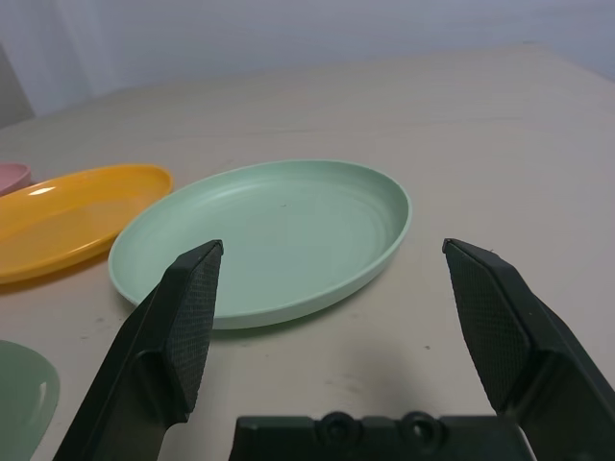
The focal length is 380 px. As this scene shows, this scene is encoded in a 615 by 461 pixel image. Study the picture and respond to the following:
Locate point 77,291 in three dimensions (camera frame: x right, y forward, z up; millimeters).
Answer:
(-145, 242, -40)

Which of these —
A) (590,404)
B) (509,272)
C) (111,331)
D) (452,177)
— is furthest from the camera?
(452,177)

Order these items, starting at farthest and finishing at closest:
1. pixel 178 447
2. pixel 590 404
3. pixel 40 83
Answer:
pixel 40 83 > pixel 178 447 > pixel 590 404

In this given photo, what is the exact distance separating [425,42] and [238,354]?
0.794m

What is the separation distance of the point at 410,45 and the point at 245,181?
61.7 centimetres

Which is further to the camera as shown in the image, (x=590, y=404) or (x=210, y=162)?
(x=210, y=162)

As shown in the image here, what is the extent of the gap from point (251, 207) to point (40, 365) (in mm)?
177

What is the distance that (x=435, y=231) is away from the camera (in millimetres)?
253

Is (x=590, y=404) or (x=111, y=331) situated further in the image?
(x=111, y=331)

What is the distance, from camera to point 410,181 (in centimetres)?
32.0

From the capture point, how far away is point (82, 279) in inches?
10.00

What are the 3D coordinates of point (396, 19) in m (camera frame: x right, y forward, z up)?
(0.191, 0.763, 0.428)

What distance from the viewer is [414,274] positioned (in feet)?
0.721

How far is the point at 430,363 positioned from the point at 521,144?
27.5cm

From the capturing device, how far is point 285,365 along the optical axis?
0.575 ft

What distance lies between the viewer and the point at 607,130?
349 mm

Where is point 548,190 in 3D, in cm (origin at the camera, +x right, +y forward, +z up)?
(18.2, 27.8, 2.9)

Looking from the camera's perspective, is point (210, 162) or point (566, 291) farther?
point (210, 162)

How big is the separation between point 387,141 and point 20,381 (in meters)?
0.363

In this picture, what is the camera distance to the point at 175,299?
0.091 meters

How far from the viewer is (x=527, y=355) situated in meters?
0.078

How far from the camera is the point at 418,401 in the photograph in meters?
0.153

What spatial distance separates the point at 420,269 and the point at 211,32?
0.816m
